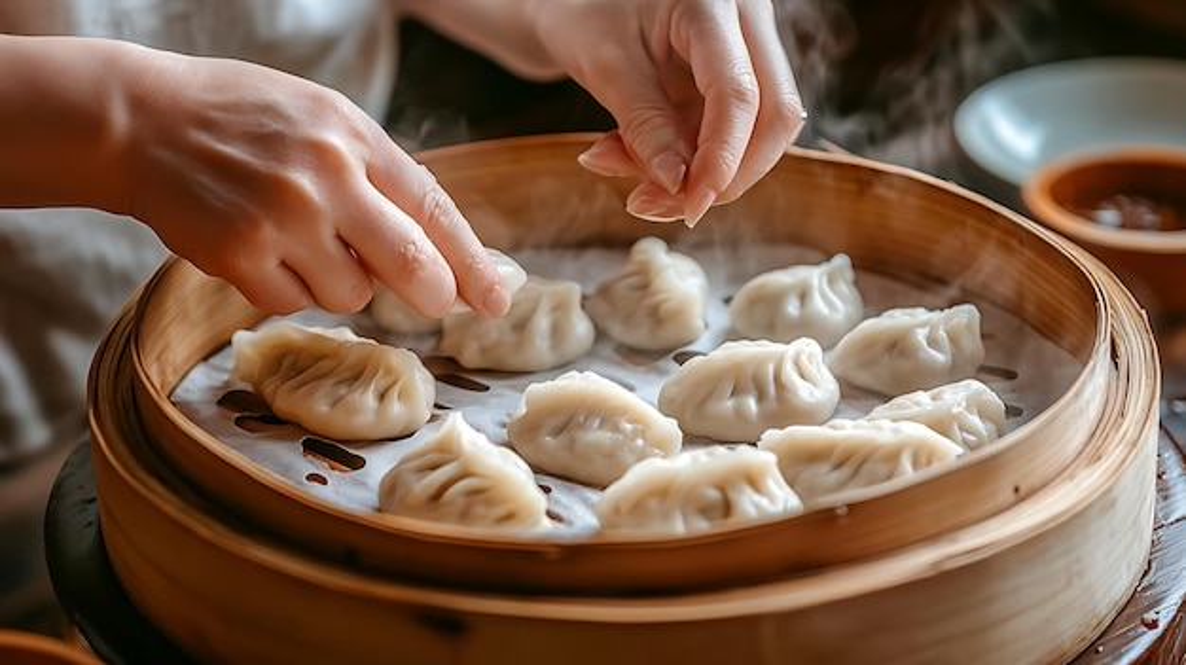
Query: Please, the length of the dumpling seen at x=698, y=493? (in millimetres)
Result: My estimate is 61 mm.
